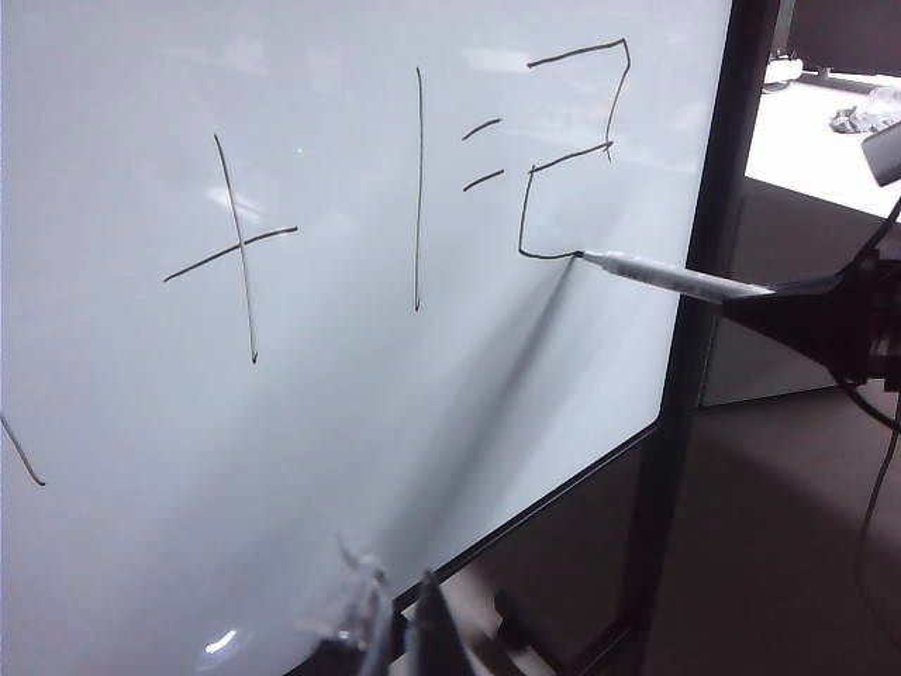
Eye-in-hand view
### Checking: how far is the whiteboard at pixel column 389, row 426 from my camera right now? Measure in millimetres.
The distance between the lens and the whiteboard is 386 mm.

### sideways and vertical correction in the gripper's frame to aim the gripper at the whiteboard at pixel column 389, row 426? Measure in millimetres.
To line the gripper up with the whiteboard at pixel column 389, row 426 in its own frame, it should move 38 mm left and 154 mm down.

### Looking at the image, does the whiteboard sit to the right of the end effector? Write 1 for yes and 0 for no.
0

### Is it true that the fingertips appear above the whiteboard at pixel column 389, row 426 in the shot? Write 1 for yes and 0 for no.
0.

